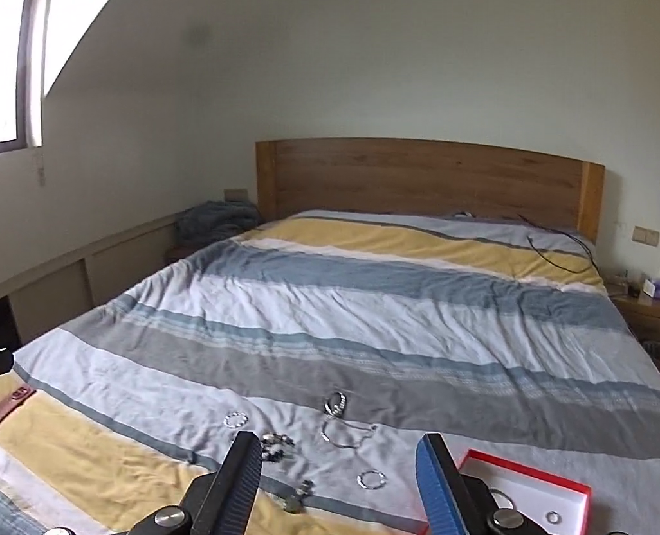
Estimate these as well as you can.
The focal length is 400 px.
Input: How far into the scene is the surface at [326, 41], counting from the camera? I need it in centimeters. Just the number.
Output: 195.2
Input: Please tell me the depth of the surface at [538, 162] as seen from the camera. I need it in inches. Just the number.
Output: 67.6
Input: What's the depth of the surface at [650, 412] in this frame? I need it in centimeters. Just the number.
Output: 57.7
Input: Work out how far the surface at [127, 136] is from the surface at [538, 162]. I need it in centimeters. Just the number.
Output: 205.9
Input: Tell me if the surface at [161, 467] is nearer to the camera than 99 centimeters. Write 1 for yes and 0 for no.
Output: 1
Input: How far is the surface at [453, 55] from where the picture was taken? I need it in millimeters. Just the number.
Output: 1761
